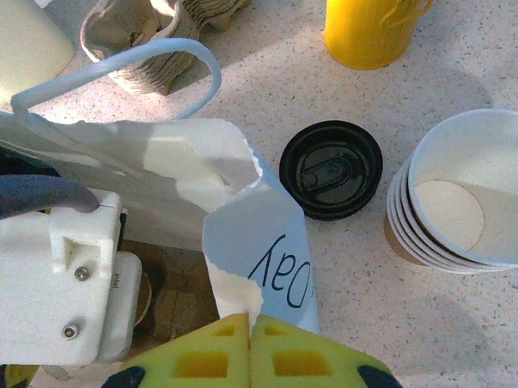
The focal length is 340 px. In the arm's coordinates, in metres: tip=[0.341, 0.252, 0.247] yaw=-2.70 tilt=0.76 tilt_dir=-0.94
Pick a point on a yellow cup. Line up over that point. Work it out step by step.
Yellow cup: pixel (372, 26)
Spot straight below the gripper: (294, 312)
Gap right in the picture ≈ 0.088 m
Gap up in the picture ≈ 0.248 m
Picture right, in the arm's axes = (cos(yaw), sin(yaw)) = (cos(-2.70), sin(-2.70)) = (-0.904, -0.427)
Picture up, in the arm's axes = (-sin(yaw), cos(yaw)) = (0.427, -0.904)
Move = gap right · picture right + gap up · picture up = 0.088 · (-0.904, -0.427) + 0.248 · (0.427, -0.904) = (0.026, -0.262) m
New position = tip + move = (0.341, 0.252) + (0.026, -0.262) = (0.367, -0.010) m
Distance to move = √(0.026² + (-0.262)²) = 0.263 m
Lined up to begin with (within 0.02 m)? 0.263 ≥ 0.02, so no
